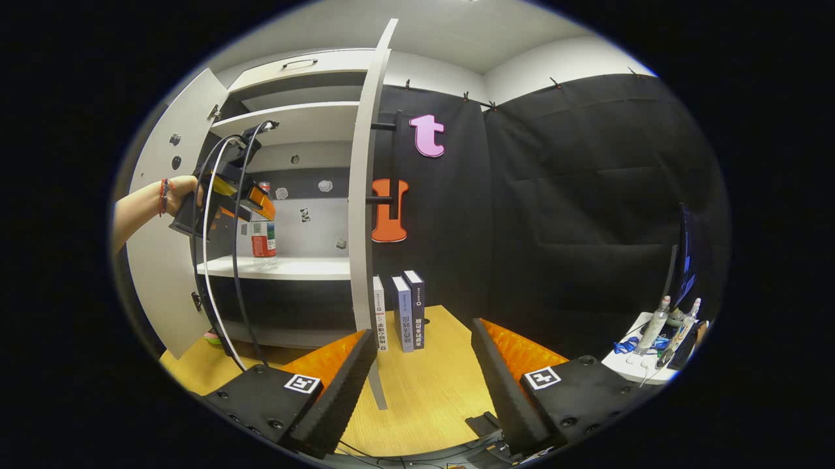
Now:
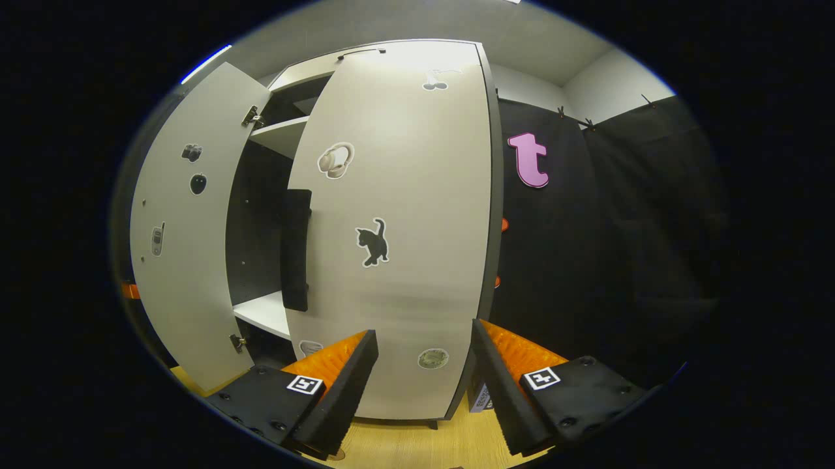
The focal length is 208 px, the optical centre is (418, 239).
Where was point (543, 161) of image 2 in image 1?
[440, 136]
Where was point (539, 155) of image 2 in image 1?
[436, 131]
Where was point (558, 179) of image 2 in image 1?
[453, 149]
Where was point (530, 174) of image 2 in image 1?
[427, 147]
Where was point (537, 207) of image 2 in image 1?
[434, 172]
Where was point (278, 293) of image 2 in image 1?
[226, 257]
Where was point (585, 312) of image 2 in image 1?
[495, 261]
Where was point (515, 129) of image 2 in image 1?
[417, 112]
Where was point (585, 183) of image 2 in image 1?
[481, 152]
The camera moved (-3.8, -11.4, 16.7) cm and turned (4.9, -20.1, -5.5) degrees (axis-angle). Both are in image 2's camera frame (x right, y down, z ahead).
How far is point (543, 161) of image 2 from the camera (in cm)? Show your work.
Same point in image 1: (440, 136)
Lens distortion: too large to triangulate
Estimated depth ≈ 69.5 cm
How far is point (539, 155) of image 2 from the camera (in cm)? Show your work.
Same point in image 1: (436, 131)
Lens distortion: too large to triangulate
Estimated depth ≈ 69.5 cm
